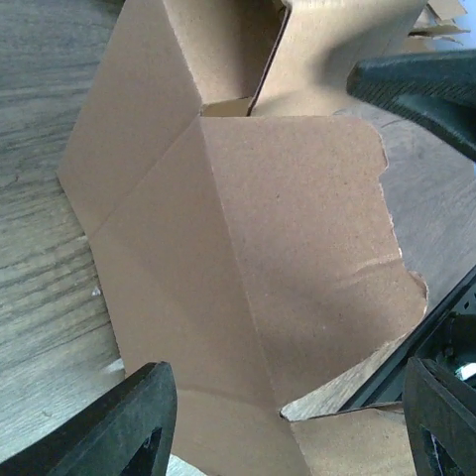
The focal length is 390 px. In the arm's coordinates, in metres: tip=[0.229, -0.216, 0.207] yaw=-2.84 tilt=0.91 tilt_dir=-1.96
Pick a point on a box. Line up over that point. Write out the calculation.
Box: at (254, 273)
Where the gripper would land: (89, 350)
Error right in the picture ≈ 0.003 m
Error up in the picture ≈ 0.030 m
Picture right, in the arm's axes = (cos(yaw), sin(yaw)) = (cos(-2.84), sin(-2.84)) = (-0.955, -0.297)
Picture up, in the arm's axes = (-sin(yaw), cos(yaw)) = (0.297, -0.955)
Move = error right × picture right + error up × picture up = 0.003 × (-0.955, -0.297) + 0.030 × (0.297, -0.955) = (0.006, -0.030) m
New position = tip + move = (0.229, -0.216) + (0.006, -0.030) = (0.235, -0.246) m
Length of the move = √(0.006² + (-0.030)²) = 0.031 m
Lined up before moving (within 0.02 m)? 0.031 ≥ 0.02, so no
